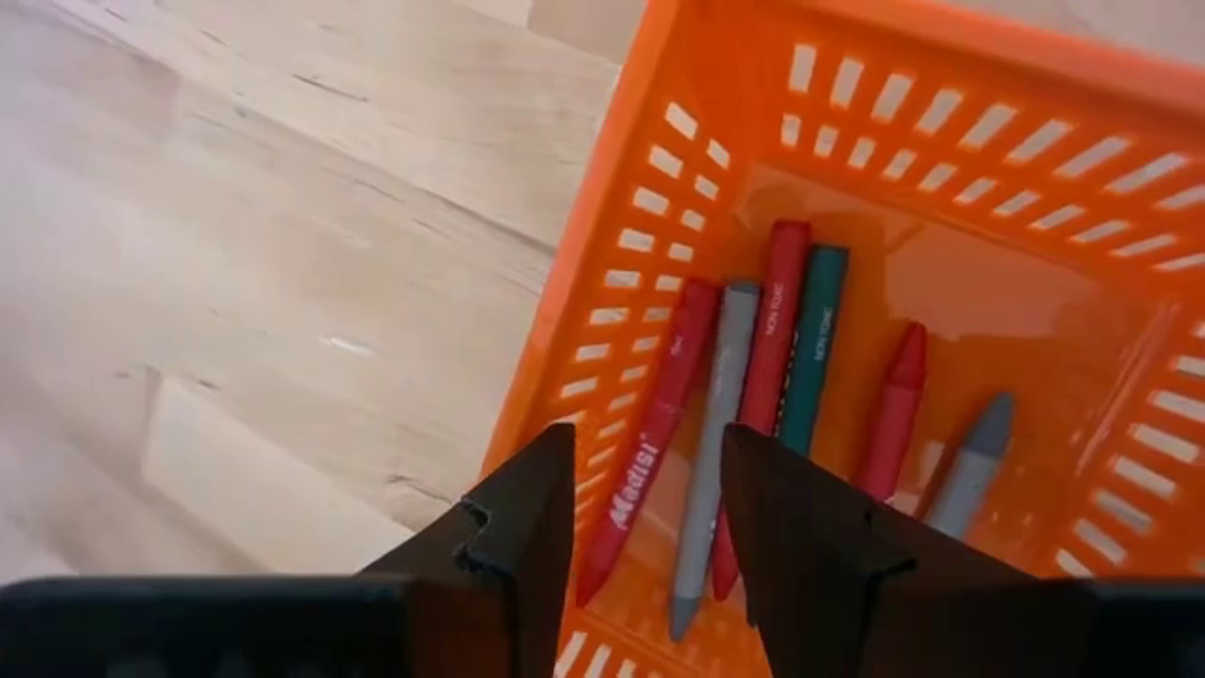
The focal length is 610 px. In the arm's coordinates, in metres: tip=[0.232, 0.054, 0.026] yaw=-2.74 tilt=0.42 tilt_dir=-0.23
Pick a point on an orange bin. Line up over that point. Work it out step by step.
Orange bin: pixel (1030, 113)
Going straight down, the gripper lands at: (696, 406)
Error right in the picture ≈ 0.051 m
Error up in the picture ≈ 0.052 m
Picture right, in the arm's axes = (cos(yaw), sin(yaw)) = (cos(-2.74), sin(-2.74)) = (-0.920, -0.391)
Picture up, in the arm's axes = (-sin(yaw), cos(yaw)) = (0.391, -0.920)
Move = error right × picture right + error up × picture up = 0.051 × (-0.920, -0.391) + 0.052 × (0.391, -0.920) = (-0.027, -0.068) m
New position = tip + move = (0.232, 0.054) + (-0.027, -0.068) = (0.205, -0.014) m
Distance to move = √((-0.027)² + (-0.068)²) = 0.073 m
Lined up before moving (within 0.02 m)? 0.073 ≥ 0.02, so no
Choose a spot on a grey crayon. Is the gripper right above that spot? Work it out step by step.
Grey crayon: pixel (742, 292)
Going straight down, the gripper lands at: (696, 406)
Error right in the picture ≈ 0.010 m
Error up in the picture ≈ 0.026 m
Picture right, in the arm's axes = (cos(yaw), sin(yaw)) = (cos(-2.74), sin(-2.74)) = (-0.920, -0.391)
Picture up, in the arm's axes = (-sin(yaw), cos(yaw)) = (0.391, -0.920)
Move = error right × picture right + error up × picture up = 0.010 × (-0.920, -0.391) + 0.026 × (0.391, -0.920) = (0.001, -0.028) m
New position = tip + move = (0.232, 0.054) + (0.001, -0.028) = (0.233, 0.026) m
Distance to move = √(0.001² + (-0.028)²) = 0.028 m
Lined up (within 0.02 m)? 0.028 ≥ 0.02, so no
